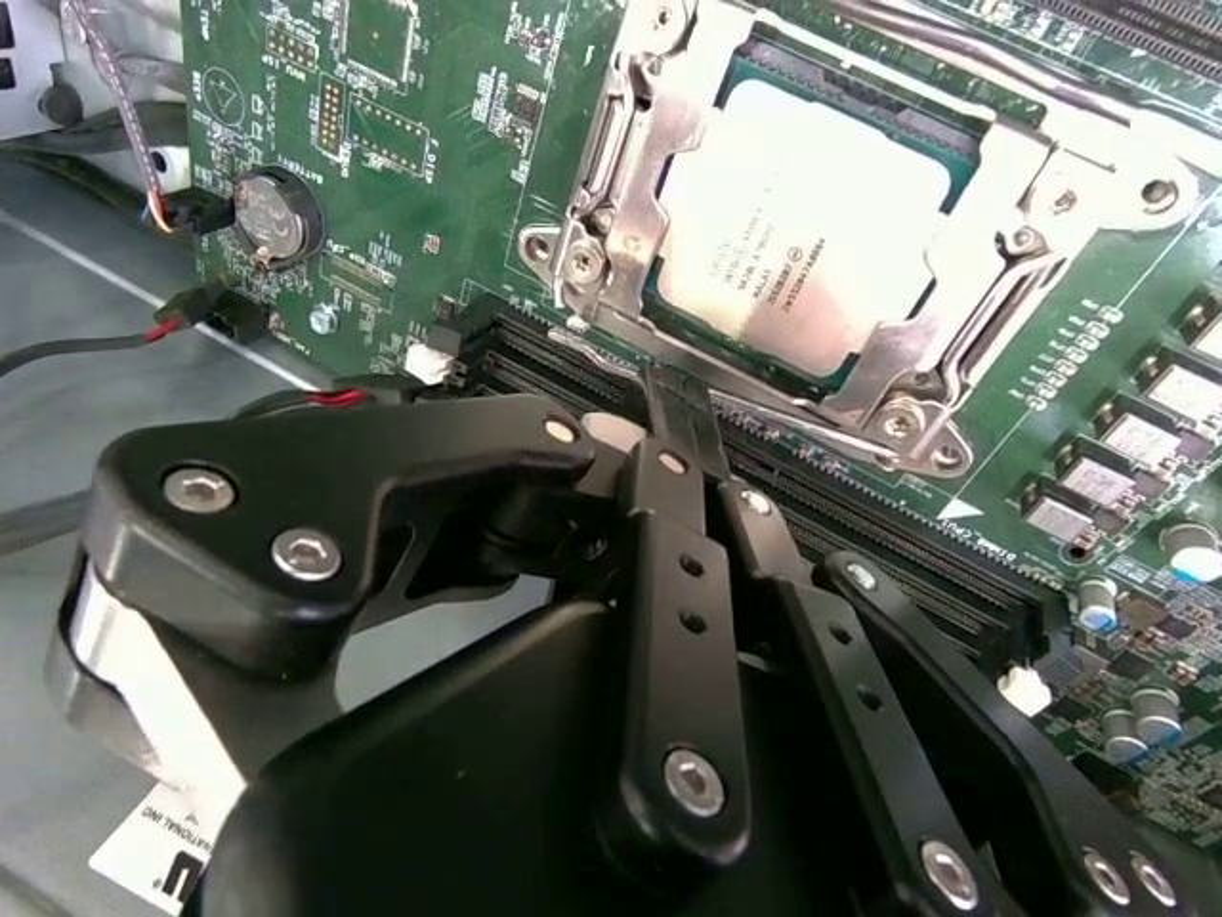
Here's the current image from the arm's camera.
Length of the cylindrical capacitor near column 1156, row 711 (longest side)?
0.011 m
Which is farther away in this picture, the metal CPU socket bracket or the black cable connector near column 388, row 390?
the black cable connector
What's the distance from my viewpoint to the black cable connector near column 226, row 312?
0.200 m
